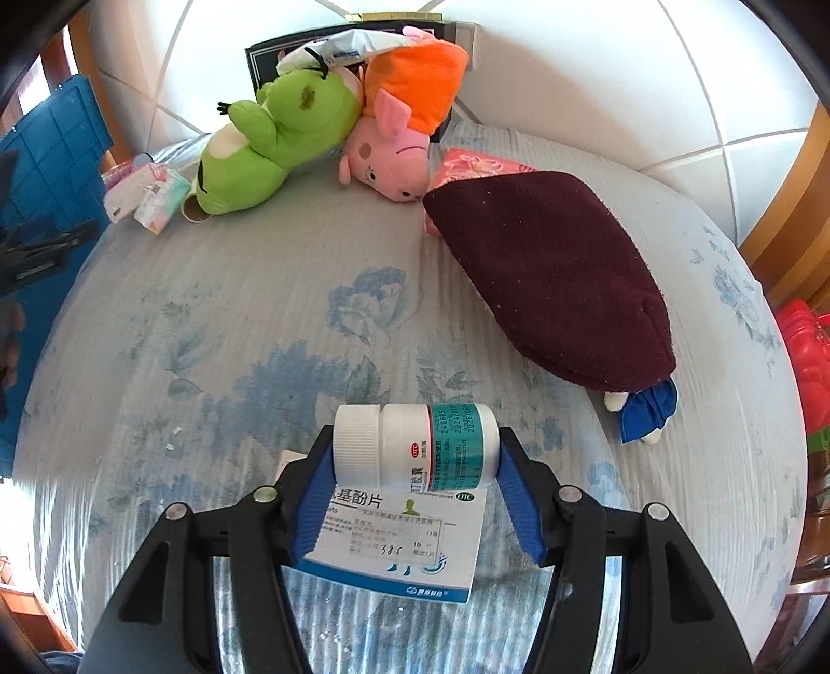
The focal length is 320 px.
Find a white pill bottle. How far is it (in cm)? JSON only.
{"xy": [402, 448], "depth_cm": 10.4}
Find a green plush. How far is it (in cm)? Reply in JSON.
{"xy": [306, 113], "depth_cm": 20.7}
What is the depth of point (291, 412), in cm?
20.3
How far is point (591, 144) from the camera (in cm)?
39.6
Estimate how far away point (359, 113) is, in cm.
25.1
